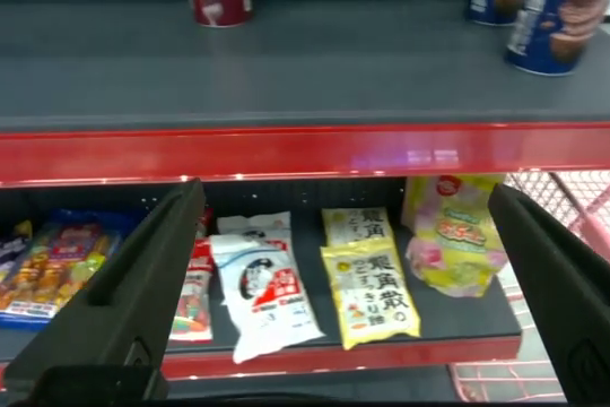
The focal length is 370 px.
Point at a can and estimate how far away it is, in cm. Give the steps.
Location: (556, 23)
Endpoints: (517, 19), (586, 42)
Span in the image = √((586 − 517)² + (42 − 19)²) = 73 px
True span ≈ 5.9 cm
Depth = focal length × true span ÷ span in the image = 370 × 5.9 ÷ 73 = 29.9 cm
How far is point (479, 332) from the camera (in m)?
0.595
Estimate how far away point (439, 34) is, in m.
0.404
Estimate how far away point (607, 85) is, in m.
0.319
